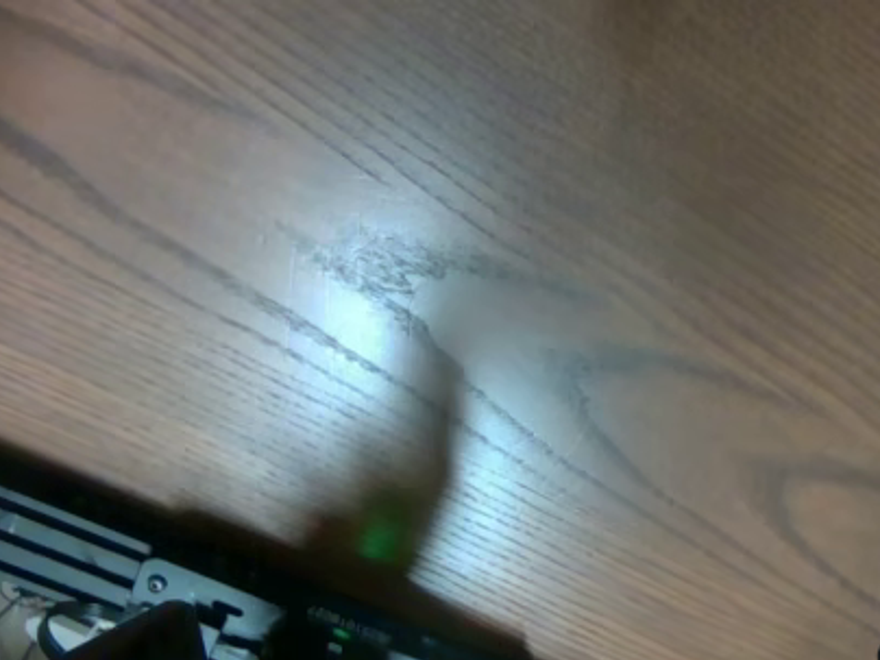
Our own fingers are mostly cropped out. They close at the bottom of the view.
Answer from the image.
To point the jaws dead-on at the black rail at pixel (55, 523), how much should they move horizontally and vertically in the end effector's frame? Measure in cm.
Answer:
23.1 cm left, 13.2 cm down
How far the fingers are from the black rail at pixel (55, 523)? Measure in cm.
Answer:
Around 33.4 cm
